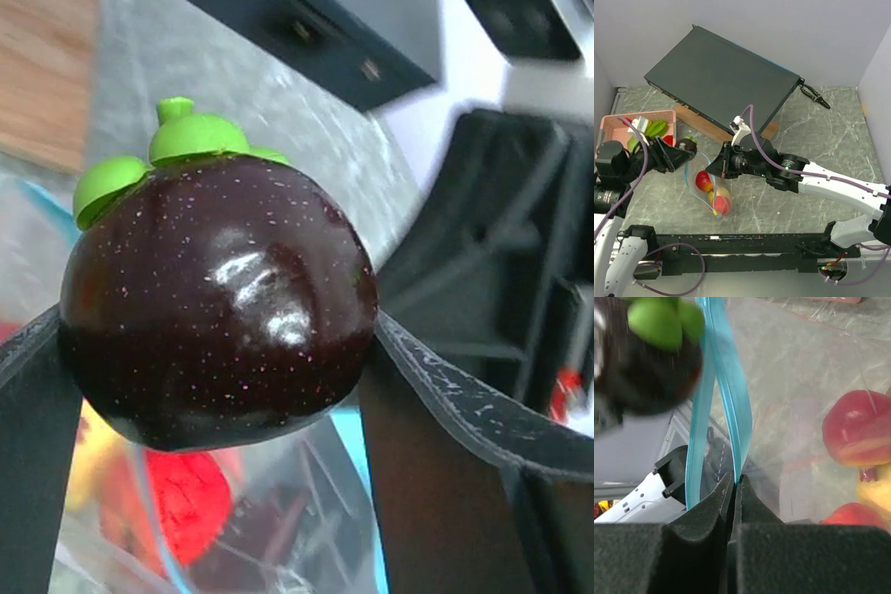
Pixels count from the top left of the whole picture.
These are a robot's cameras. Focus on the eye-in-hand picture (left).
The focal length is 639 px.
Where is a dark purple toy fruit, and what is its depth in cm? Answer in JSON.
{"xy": [219, 302], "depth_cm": 10.6}
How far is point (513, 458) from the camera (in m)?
0.07
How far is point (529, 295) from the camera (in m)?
0.20
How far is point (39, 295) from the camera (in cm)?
43.0
